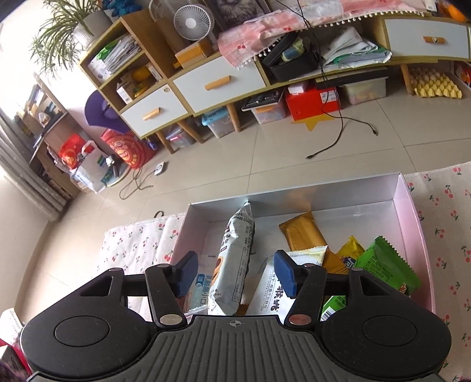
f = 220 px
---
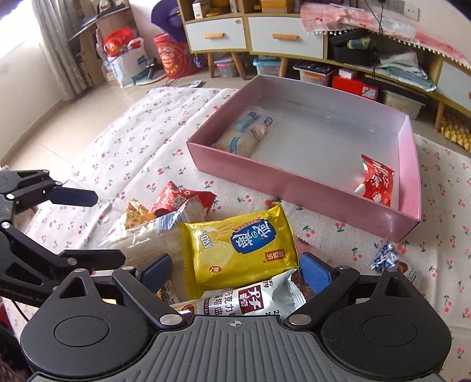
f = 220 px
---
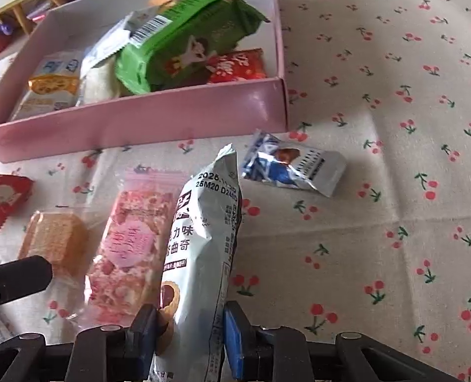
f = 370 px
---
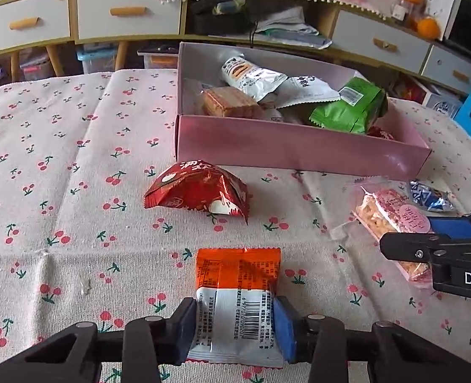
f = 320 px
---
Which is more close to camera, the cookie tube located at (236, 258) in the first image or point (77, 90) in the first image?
The cookie tube located at (236, 258) in the first image is nearer.
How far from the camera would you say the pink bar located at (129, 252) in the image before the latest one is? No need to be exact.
It's 180 mm away.
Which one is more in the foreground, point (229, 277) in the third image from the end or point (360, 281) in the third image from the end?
The nearer one is point (360, 281) in the third image from the end.
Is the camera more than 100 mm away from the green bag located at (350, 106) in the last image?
Yes
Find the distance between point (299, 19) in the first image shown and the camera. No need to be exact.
Close to 553 mm.
